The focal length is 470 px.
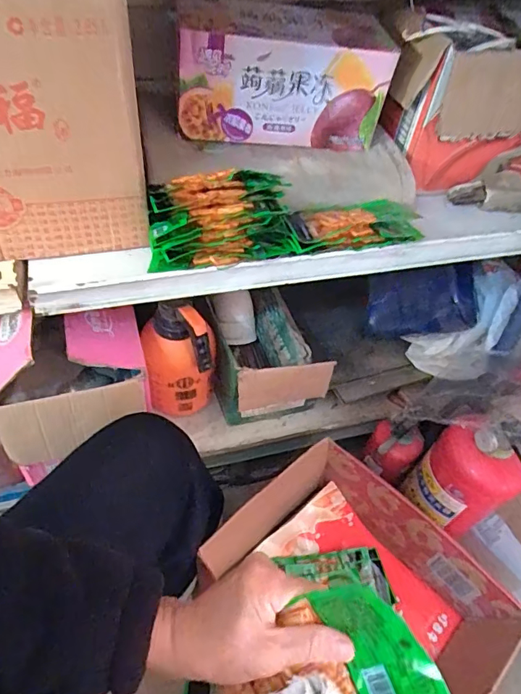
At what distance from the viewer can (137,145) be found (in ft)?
1.762

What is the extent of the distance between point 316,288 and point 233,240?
450mm

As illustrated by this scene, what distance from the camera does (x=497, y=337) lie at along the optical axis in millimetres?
839

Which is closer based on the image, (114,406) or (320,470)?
(114,406)

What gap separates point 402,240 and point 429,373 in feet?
1.060

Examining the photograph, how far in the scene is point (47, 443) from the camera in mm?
663

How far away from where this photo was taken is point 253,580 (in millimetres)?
299

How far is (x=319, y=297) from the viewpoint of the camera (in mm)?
1048

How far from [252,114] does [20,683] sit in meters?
0.685

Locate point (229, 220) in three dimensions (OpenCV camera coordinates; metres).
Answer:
(-0.039, -0.156, 0.587)

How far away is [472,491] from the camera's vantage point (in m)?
0.682

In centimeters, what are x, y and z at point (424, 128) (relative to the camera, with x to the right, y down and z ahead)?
(24.5, -32.7, 71.5)

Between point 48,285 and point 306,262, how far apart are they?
12.95 inches

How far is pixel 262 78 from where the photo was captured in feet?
2.110

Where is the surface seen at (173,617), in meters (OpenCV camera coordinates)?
(-0.057, 0.175, 0.303)

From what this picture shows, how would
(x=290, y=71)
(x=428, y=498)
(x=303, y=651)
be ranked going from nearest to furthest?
1. (x=303, y=651)
2. (x=290, y=71)
3. (x=428, y=498)

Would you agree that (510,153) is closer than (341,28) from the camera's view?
No

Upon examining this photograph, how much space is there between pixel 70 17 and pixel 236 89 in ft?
0.885

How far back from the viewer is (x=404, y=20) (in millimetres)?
738

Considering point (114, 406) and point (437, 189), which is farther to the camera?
point (437, 189)

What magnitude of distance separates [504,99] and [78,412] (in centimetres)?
76.6

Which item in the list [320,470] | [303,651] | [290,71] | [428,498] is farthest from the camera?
[320,470]

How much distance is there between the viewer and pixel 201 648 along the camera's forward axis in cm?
28.4
